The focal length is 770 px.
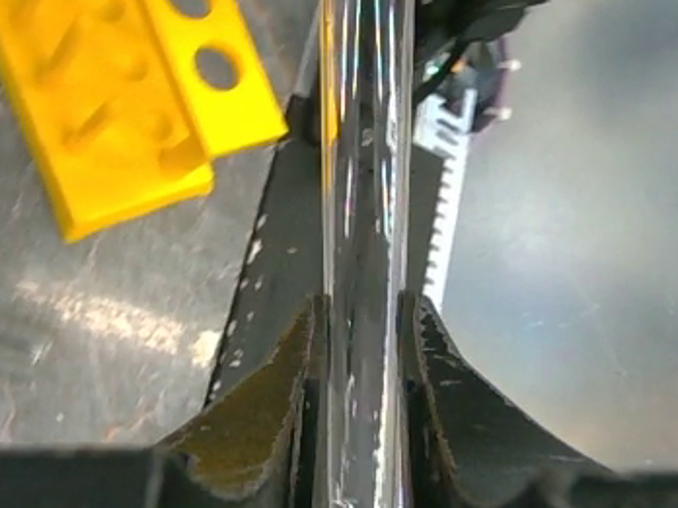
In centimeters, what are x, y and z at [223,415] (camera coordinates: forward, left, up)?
(8.8, 1.3, -1.8)

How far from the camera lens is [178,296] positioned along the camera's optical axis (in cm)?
38.2

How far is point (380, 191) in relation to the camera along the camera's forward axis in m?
0.13

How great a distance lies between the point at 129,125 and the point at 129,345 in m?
0.10

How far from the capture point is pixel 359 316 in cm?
13.7

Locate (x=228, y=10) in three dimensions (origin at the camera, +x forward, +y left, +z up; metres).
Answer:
(0.318, 0.046, 0.103)

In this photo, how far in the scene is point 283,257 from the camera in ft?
1.36

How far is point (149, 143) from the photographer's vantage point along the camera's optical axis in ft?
1.22

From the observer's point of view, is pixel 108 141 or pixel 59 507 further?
pixel 108 141

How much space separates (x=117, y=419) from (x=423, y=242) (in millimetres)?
205

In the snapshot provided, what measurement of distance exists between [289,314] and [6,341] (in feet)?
0.46

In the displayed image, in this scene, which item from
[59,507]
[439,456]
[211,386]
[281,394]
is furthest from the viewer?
[211,386]

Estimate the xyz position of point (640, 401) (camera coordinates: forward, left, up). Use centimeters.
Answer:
(54.9, -21.8, -10.7)

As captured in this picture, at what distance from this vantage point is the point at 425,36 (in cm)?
42.0

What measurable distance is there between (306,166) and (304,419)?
0.35m

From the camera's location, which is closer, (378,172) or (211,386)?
(378,172)

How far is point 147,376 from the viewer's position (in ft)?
1.20

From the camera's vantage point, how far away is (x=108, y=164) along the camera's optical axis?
358mm

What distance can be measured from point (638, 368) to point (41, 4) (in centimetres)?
45.5

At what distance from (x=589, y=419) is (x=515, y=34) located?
0.915 feet

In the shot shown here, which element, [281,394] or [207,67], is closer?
[281,394]

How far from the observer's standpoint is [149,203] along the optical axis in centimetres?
36.8

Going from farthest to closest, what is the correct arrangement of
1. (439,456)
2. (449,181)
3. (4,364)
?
(449,181)
(4,364)
(439,456)
